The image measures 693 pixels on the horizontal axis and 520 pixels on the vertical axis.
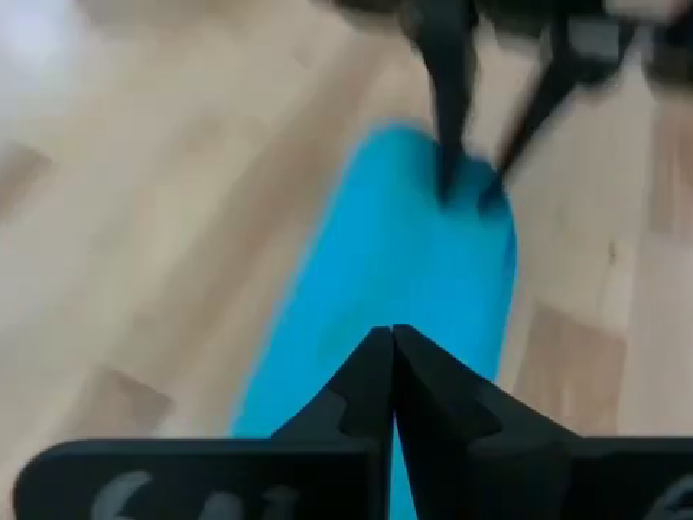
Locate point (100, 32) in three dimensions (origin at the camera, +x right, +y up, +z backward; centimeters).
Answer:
(-17.7, 16.4, -33.5)

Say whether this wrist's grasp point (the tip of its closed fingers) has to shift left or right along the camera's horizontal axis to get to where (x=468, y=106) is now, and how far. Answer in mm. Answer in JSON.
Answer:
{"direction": "right", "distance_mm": 45}

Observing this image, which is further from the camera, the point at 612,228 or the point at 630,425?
the point at 612,228

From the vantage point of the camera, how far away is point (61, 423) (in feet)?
0.618

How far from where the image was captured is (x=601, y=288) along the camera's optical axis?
246 millimetres

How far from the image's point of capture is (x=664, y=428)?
207 mm

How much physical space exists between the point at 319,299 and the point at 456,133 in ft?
0.334

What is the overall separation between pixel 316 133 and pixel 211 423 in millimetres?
182

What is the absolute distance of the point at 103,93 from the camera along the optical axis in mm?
299

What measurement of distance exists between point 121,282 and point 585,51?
0.739 ft

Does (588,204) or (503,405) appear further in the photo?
(588,204)

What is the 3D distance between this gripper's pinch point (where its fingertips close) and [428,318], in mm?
118

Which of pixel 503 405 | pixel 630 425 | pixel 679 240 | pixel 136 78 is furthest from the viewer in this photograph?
pixel 136 78

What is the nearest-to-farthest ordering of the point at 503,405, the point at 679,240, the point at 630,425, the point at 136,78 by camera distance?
the point at 503,405, the point at 630,425, the point at 679,240, the point at 136,78

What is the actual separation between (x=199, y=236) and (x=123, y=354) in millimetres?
70

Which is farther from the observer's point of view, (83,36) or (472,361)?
(83,36)

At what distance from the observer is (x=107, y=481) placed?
0.115ft

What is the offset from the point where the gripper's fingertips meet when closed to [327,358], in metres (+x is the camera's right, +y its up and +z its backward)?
(-0.019, -0.024, -0.102)

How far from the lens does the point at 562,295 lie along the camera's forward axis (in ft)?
0.794

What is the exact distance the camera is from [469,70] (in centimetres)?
20.1

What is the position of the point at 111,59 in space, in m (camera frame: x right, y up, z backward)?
(-0.161, 0.137, -0.318)

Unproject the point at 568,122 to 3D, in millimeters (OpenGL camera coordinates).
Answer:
(151, 94, -319)

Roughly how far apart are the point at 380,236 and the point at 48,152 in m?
0.198

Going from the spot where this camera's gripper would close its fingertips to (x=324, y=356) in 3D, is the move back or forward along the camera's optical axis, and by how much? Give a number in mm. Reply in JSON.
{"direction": "forward", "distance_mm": 103}

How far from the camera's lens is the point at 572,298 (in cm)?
24.1

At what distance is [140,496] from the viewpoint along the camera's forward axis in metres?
0.036

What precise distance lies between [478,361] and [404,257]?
62mm
